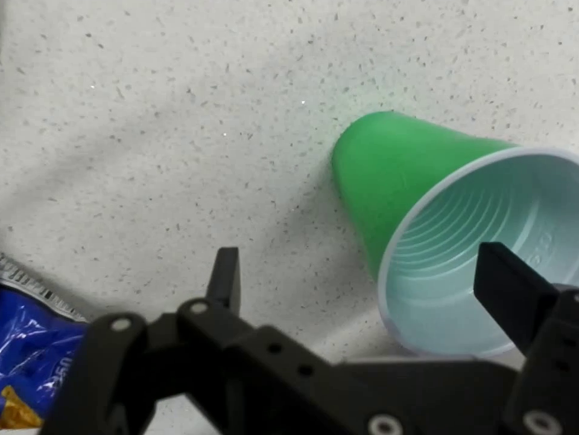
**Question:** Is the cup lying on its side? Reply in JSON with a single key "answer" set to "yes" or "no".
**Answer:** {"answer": "yes"}

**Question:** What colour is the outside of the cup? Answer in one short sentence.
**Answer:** The outside of the cup is green.

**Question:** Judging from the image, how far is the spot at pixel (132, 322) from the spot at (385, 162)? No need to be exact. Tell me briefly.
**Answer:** Straight line: 12 centimeters.

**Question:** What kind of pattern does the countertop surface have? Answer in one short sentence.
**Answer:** The surface is pale with small dark speckles.

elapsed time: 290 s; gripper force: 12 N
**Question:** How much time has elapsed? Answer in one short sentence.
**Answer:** The elapsed time is 290 s.

